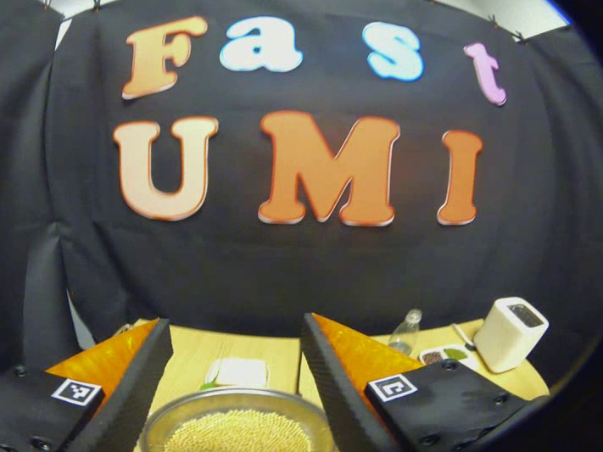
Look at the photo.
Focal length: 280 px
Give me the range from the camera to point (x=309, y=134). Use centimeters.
54.7 cm.

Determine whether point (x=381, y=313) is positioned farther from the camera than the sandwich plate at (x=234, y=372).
Yes.

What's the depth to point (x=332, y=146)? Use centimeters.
56.1 cm.

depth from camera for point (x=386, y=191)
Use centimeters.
58.8 cm.

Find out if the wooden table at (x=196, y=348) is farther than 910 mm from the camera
No.

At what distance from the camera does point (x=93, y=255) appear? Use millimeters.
643 mm.

